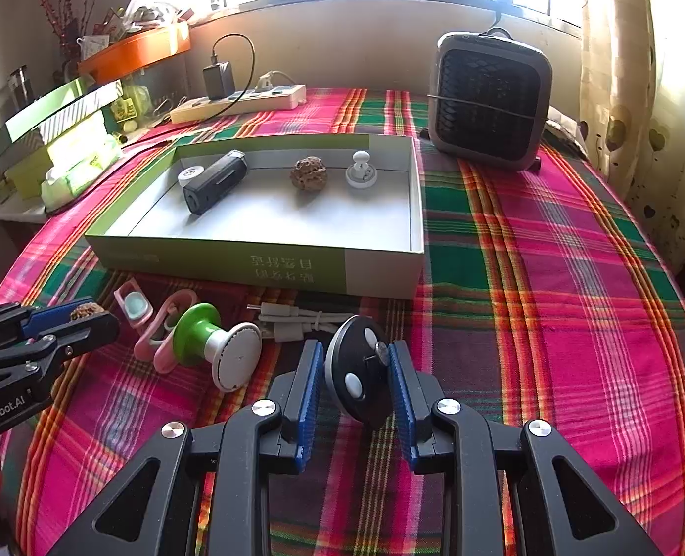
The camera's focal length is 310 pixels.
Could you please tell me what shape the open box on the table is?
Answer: Rectangular and shallow
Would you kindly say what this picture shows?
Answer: A robotic gripper holds a round black object with pale spots above a table covered in a plaid cloth, with an open box and various small items nearby.
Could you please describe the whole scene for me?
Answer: A table covered with a bright pink, green and yellow plaid cloth holds an open green and white box with a few small items inside, including a brown walnut-like object and a dark cylindrical one. In front of the box are a green and white object, a pink item and some white cables, while a dark gripper holds a round black piece and another gripper reaches in from the left. Behind them are a power strip with a plugged-in adapter, a grey appliance with a dark grille, and a patterned curtain on the right.
Depth reading at the spot at (366, 158), in centimeters? Number only.
Answer: 21.4
